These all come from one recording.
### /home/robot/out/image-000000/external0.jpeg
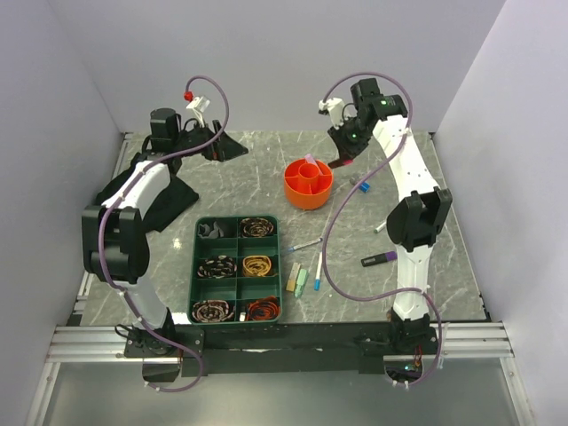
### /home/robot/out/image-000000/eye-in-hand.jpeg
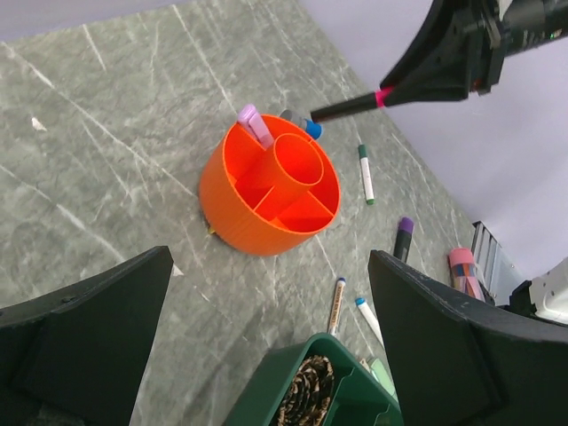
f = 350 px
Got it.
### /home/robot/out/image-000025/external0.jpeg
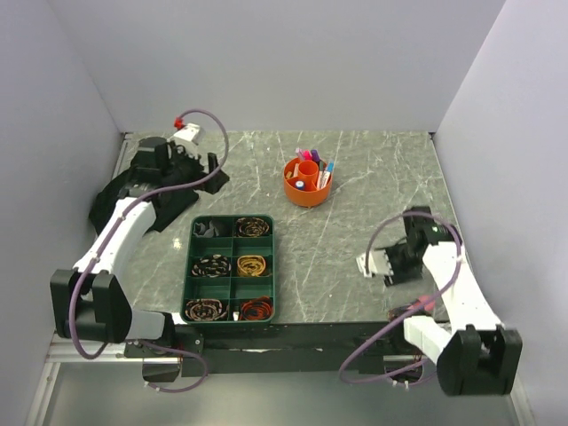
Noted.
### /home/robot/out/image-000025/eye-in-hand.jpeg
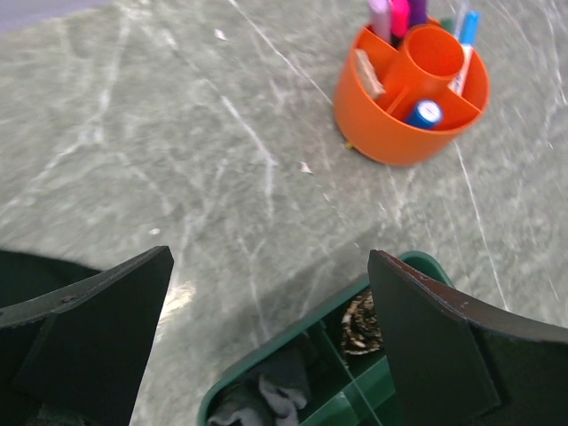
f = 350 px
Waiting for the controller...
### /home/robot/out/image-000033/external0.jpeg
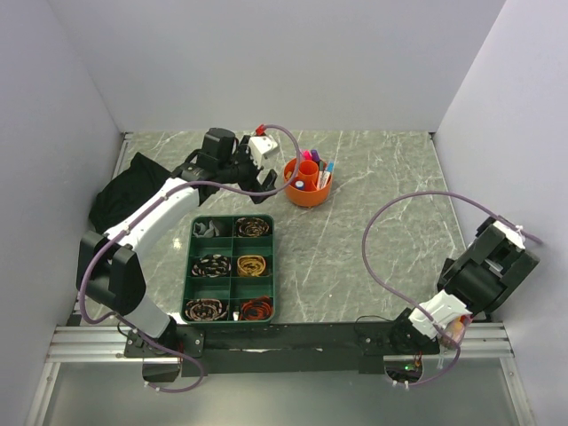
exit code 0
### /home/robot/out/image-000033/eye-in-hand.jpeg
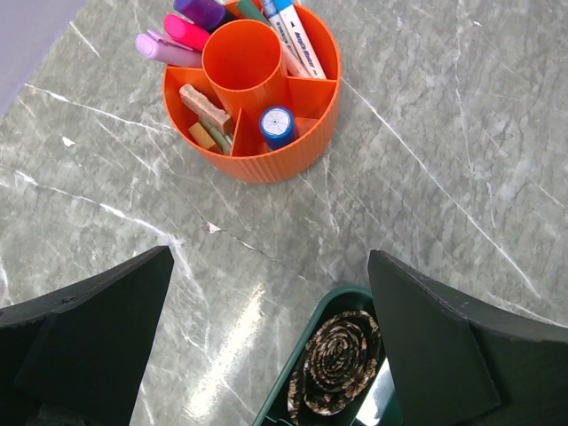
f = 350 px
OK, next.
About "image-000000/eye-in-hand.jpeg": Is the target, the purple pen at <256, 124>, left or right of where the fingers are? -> Left.
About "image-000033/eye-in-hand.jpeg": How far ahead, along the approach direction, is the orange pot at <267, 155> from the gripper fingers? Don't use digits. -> Five inches.
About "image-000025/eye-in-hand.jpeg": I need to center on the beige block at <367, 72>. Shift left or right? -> Right.
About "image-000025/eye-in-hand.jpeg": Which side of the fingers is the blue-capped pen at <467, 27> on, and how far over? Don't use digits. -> Right eight inches.
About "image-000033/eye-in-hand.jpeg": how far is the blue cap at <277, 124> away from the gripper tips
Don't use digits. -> Six inches.
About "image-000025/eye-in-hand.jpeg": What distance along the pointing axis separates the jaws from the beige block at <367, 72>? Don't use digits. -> Eleven inches.
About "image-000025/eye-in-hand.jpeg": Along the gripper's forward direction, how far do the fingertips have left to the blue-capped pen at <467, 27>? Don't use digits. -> Twelve inches.
